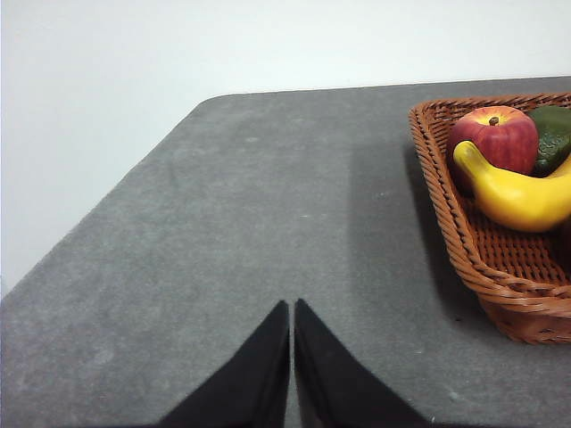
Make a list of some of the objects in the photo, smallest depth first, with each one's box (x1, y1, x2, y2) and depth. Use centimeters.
1. brown wicker basket: [409, 93, 571, 343]; 20.0 cm
2. yellow banana: [453, 141, 571, 232]; 27.7 cm
3. red apple: [447, 106, 539, 193]; 31.2 cm
4. green avocado: [528, 105, 571, 177]; 35.0 cm

